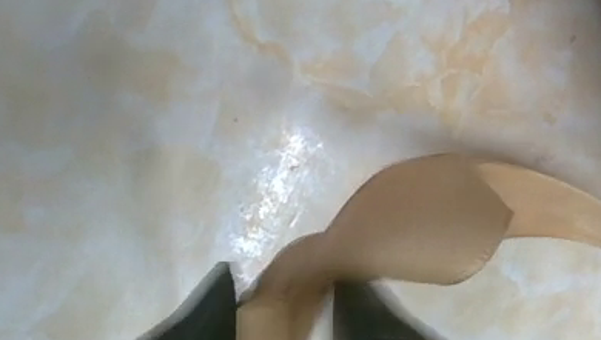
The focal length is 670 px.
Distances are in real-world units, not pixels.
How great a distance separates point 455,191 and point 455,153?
14mm

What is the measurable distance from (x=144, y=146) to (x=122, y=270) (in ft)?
0.125

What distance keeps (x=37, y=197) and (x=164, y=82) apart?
0.048 metres

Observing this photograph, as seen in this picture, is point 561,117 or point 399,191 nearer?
point 399,191

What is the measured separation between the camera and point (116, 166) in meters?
0.190

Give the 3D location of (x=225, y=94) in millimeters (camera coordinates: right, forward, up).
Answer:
(-22, 198, 22)

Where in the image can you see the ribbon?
(430, 228)

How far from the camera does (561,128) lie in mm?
251

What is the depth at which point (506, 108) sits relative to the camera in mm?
238

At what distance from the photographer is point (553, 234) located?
0.262m

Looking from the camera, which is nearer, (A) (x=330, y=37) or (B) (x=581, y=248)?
(A) (x=330, y=37)

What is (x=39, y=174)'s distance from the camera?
18.2cm

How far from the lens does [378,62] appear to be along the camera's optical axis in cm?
21.5

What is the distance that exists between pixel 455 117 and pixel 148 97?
0.105m

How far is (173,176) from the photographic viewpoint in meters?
0.197

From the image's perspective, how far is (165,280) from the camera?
0.204 meters

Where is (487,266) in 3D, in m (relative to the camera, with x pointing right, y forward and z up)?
(0.071, 0.253, -0.037)

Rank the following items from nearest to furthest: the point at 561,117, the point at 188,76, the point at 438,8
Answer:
the point at 188,76 < the point at 438,8 < the point at 561,117
